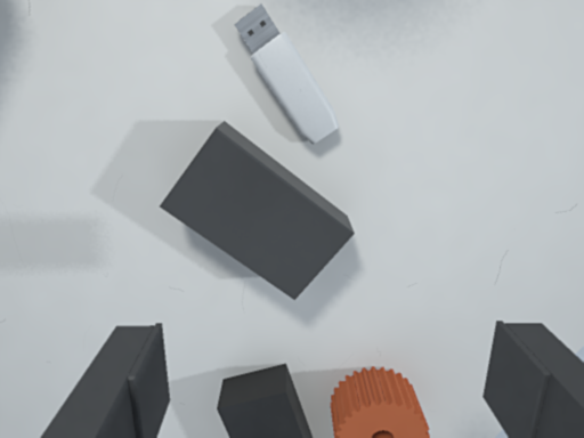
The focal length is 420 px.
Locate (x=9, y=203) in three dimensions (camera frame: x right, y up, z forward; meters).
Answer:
(-0.119, 0.006, 0.176)

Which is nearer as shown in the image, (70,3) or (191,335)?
(70,3)

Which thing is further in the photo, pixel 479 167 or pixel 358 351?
pixel 358 351

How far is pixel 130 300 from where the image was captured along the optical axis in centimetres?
19.2

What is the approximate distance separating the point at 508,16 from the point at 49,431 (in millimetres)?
182

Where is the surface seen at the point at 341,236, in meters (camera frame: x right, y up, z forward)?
(0.019, -0.007, 0.158)

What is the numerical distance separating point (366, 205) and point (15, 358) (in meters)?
0.182

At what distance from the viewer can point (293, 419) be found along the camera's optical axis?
191 mm

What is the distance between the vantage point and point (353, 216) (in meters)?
0.179

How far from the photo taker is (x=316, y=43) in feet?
0.514

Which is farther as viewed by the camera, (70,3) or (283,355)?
(283,355)

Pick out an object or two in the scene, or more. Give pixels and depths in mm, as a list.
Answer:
- box (258, 211): 155 mm
- USB stick (288, 75): 153 mm
- gear (376, 406): 185 mm

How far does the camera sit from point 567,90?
16.3 cm

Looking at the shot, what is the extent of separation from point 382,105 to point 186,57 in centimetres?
7.7

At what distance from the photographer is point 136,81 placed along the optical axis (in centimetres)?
16.0

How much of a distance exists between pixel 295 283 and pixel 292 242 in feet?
0.057

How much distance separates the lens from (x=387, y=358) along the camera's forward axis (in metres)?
0.204

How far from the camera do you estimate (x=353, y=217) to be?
0.589ft
